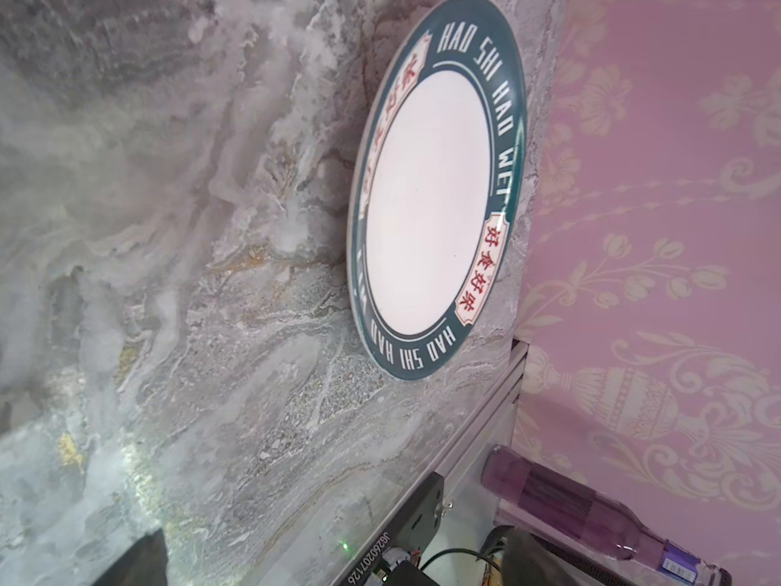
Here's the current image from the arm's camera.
How far ahead of the fingertips is the plate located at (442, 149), measured along the gripper's pointing direction? Reply in plain English.
Answer:
Measured along the approach axis, the fingertips are short of the plate by 18.0 cm.
For the plate, give the up-or-down offset from the gripper's boresight in the wrist image. Reply in plain English.
Answer:
In the wrist view, the vertical jog that puts the tool tip in line with the plate is 6.5 cm up.
How far left or right of the fingertips is the plate? Reply in plain English.
Answer:
The side offset from the fingertips to the plate works out to 6.0 cm to the right.
